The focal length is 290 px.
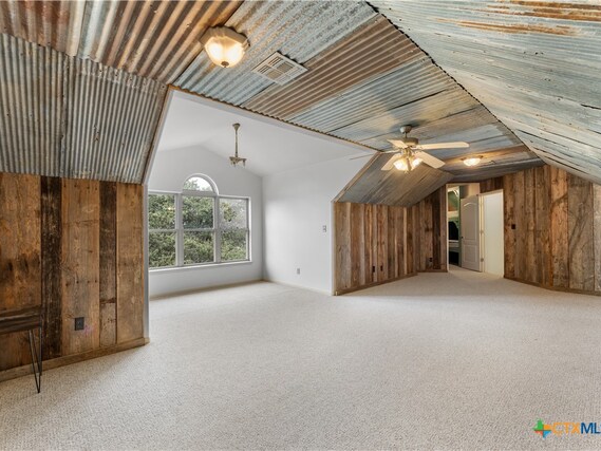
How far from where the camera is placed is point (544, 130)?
10.4 feet

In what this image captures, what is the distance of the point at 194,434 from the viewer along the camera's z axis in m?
1.84

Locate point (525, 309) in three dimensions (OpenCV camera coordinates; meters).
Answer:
(3.48, 1.32, 4.69)

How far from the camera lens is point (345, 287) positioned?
5841 millimetres

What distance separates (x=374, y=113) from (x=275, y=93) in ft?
3.86

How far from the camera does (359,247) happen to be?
6197 millimetres

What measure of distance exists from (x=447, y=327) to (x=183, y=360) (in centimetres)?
325

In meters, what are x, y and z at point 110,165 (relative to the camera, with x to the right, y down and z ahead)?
(-1.96, -0.62, 2.85)

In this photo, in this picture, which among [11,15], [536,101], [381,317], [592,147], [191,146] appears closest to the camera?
[11,15]

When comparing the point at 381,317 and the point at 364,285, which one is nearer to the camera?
the point at 381,317

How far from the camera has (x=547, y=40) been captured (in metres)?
1.40

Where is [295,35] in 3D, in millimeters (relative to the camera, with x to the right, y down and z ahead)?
(-40, -1200, 1817)

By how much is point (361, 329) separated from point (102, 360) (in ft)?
9.74

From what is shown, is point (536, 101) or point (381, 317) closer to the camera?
point (536, 101)

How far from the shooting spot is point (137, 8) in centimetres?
148

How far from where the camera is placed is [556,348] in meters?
3.25

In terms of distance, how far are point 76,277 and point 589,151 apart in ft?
18.2

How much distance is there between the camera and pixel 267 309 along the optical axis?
4637 mm

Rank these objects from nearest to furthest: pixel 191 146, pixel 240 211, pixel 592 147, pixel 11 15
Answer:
pixel 11 15, pixel 592 147, pixel 191 146, pixel 240 211

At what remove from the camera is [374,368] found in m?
2.76

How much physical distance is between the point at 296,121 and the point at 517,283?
253 inches

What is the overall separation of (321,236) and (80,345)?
4.17 metres
